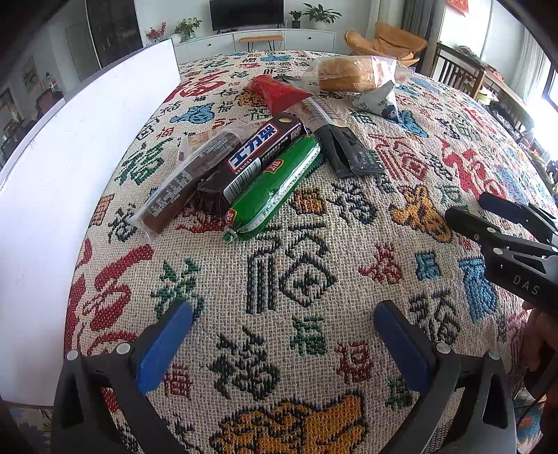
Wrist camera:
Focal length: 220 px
Prompt: Tell me if point (314, 382) is beyond 2 inches from the camera. (yes/no)
Response: Yes

Prompt: ok so point (322, 141) and point (144, 126), which one is further away from the camera in this shot
Response: Point (144, 126)

Prompt: Please report the distance between the lens and point (180, 176).
Response: About 5.2 inches

Prompt: Is the camera more than 1 inch away from point (210, 418)? (yes/no)
Response: Yes

Prompt: What distance separates point (400, 160) from the camera?
Response: About 6.8 inches

Prompt: please estimate depth for point (105, 188)
Response: About 6.3 inches

Prompt: how far away is point (314, 382) from point (322, 141)
Response: About 6.8 inches

